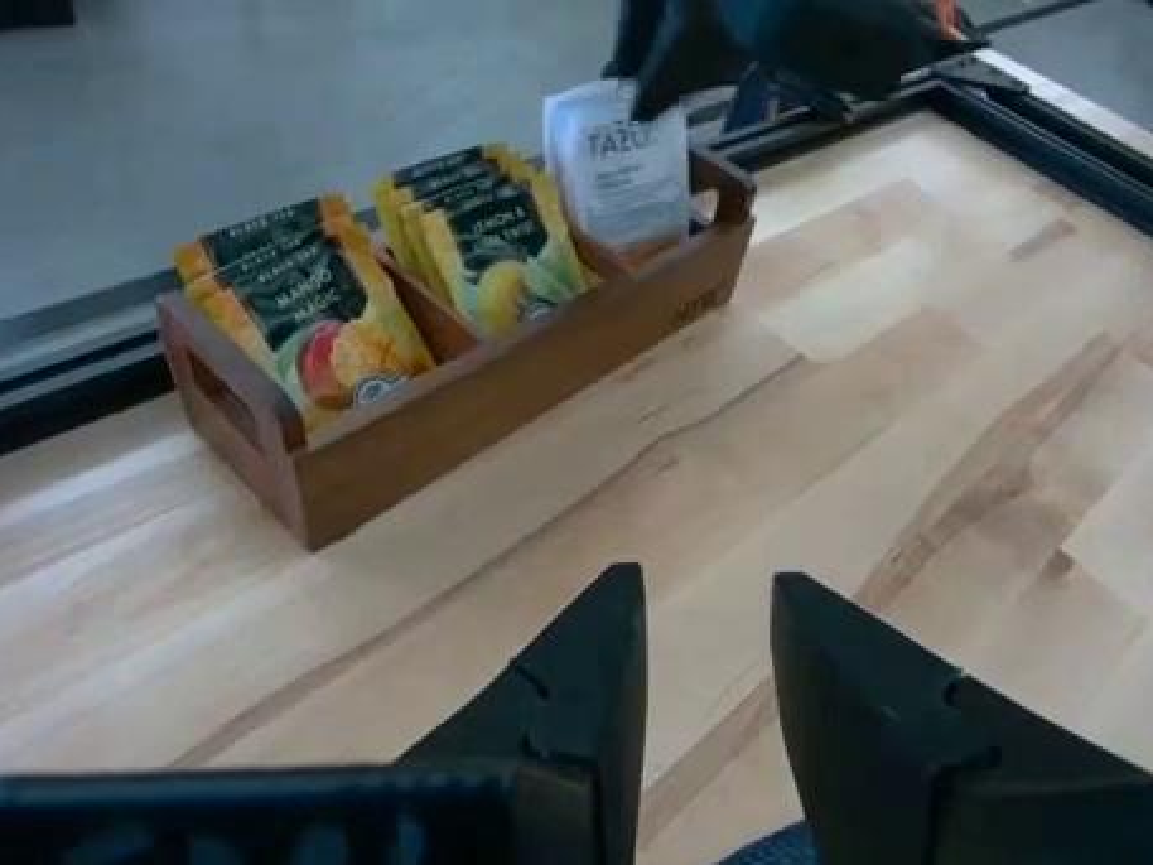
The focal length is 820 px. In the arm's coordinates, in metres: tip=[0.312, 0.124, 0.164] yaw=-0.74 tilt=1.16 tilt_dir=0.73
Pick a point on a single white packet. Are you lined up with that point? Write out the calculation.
Single white packet: pixel (624, 172)
Going straight down, the gripper lands: below the image
Error right in the image ≈ -0.004 m
Error up in the image ≈ 0.271 m
Image right, in the arm's axes = (cos(yaw), sin(yaw)) = (cos(-0.74), sin(-0.74)) = (0.738, -0.674)
Image up, in the arm's axes = (-sin(yaw), cos(yaw)) = (0.674, 0.738)
Move = error right × image right + error up × image up = -0.004 × (0.738, -0.674) + 0.271 × (0.674, 0.738) = (0.180, 0.203) m
New position = tip + move = (0.312, 0.124) + (0.180, 0.203) = (0.492, 0.327) m
Length of the move = √(0.180² + 0.203²) = 0.271 m
Lined up (within 0.02 m)? 0.271 ≥ 0.02, so no
